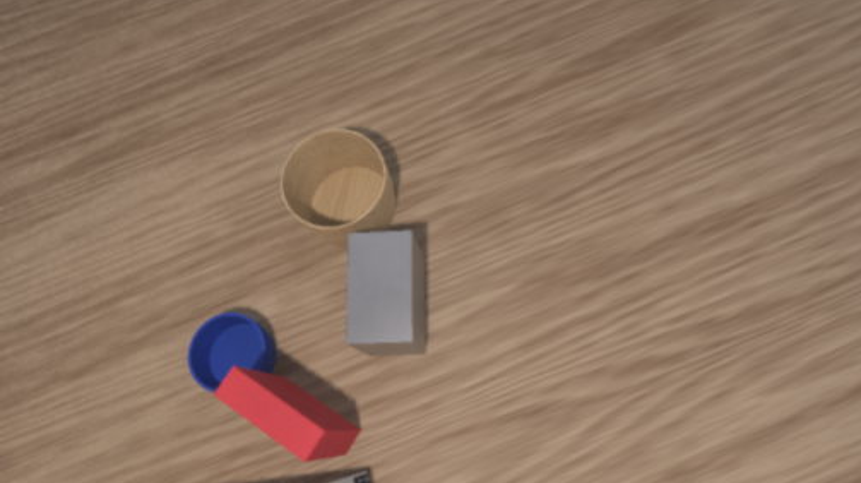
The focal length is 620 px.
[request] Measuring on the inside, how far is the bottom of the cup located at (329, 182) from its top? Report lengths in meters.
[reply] 0.068 m
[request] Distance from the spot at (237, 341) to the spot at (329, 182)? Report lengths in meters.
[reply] 0.162 m
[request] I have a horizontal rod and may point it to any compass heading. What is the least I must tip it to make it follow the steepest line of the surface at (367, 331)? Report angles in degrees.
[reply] 0°
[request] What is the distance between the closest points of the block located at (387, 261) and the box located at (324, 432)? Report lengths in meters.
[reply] 0.052 m
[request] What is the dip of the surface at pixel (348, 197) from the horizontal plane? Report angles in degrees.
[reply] 0°
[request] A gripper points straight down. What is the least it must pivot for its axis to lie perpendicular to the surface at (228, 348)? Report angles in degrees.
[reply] 0°
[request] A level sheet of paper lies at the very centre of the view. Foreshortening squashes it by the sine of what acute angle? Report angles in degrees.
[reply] 72°
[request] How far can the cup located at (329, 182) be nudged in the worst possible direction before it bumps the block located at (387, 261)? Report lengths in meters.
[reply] 0.011 m
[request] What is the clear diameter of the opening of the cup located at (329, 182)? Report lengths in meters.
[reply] 0.083 m
